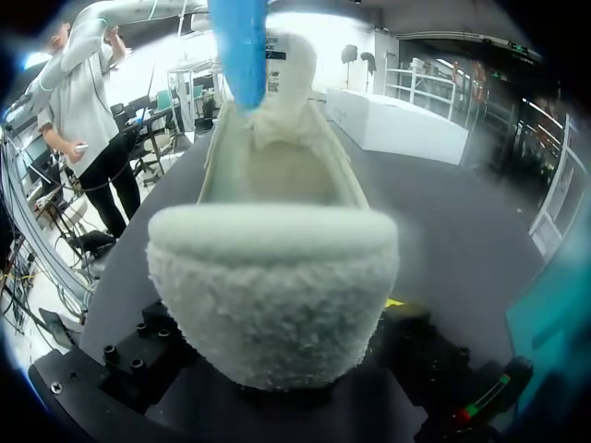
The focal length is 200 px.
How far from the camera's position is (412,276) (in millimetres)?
137

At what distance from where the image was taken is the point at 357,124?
346mm

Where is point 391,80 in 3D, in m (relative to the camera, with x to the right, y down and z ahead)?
(2.397, -3.321, 3.181)

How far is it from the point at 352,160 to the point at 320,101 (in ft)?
3.001

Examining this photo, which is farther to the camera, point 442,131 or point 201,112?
point 201,112

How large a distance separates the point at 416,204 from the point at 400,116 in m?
0.196

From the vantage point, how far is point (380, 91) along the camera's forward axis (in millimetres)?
3521

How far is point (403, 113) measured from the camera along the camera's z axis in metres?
0.279

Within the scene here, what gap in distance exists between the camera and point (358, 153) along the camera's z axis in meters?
0.325

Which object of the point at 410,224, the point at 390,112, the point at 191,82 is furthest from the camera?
the point at 191,82

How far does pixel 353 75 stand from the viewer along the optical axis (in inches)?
130.76

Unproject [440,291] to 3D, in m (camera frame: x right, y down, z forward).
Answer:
(0.128, 0.058, 0.122)

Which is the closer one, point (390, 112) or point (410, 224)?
point (410, 224)

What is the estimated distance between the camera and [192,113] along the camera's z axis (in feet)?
5.574

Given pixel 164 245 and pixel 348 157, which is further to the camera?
pixel 348 157

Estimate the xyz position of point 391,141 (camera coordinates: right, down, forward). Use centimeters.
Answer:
(20.0, -15.9, 32.2)

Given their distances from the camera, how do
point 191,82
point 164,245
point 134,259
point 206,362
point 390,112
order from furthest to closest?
point 191,82 > point 390,112 > point 134,259 > point 206,362 > point 164,245

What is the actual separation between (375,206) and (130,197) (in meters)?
1.373

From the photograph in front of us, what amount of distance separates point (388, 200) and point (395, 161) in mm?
149

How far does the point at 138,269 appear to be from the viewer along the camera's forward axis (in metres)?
0.144

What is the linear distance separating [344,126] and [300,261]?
18.80 inches

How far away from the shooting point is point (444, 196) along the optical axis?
230 millimetres

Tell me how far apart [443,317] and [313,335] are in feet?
0.450
